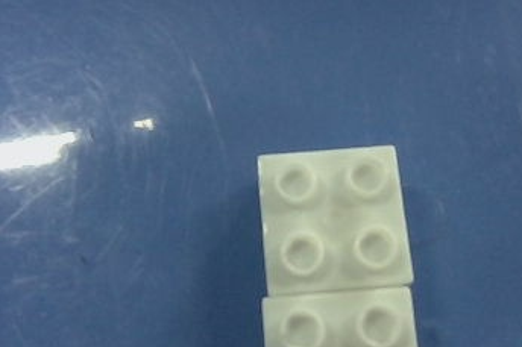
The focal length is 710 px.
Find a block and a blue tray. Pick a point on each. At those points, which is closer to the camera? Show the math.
Block: at (331, 206), depth ~ 15.8 cm
Blue tray: at (79, 9), depth ~ 19.3 cm
Comparison: 15.8 < 19.3
Answer: block
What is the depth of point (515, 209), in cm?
18.0
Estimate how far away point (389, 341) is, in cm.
14.6
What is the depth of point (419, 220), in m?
0.18
